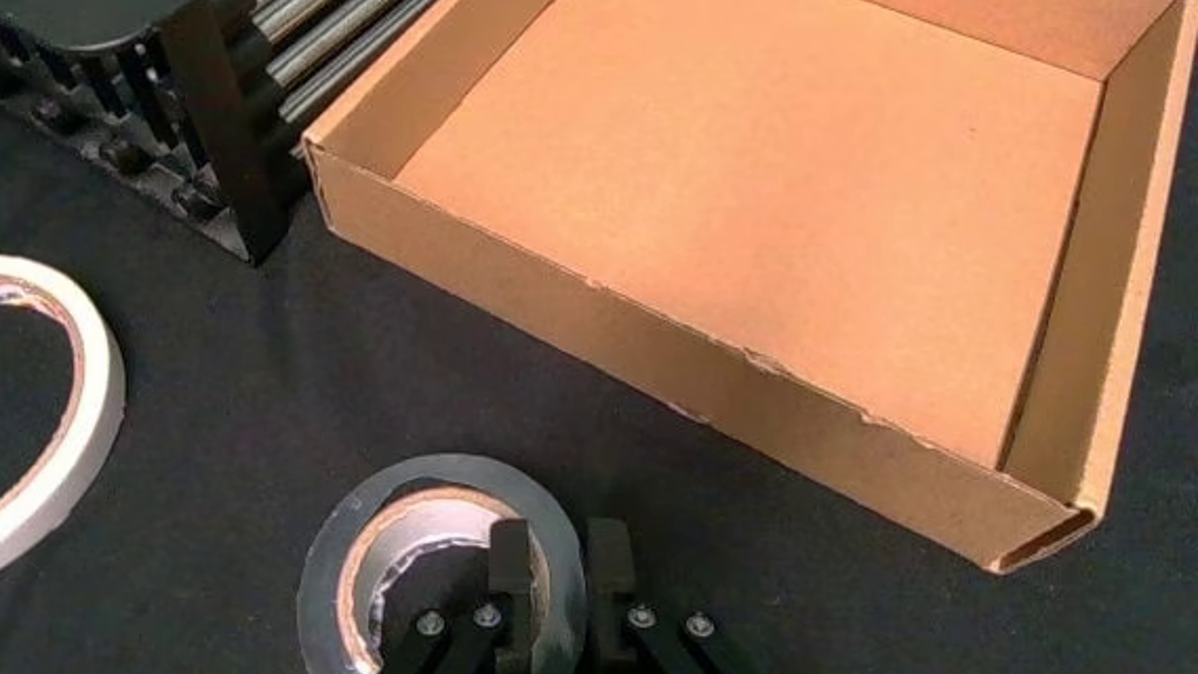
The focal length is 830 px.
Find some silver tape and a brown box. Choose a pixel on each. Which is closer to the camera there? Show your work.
Silver tape: at (346, 565), depth ≈ 17.8 cm
Brown box: at (653, 342), depth ≈ 19.9 cm
Compare the depths: 17.8 < 19.9
Closer to the camera: silver tape
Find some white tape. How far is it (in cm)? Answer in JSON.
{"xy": [83, 386], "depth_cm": 20.6}
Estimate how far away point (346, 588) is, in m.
0.176
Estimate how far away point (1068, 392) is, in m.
0.193
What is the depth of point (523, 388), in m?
0.220
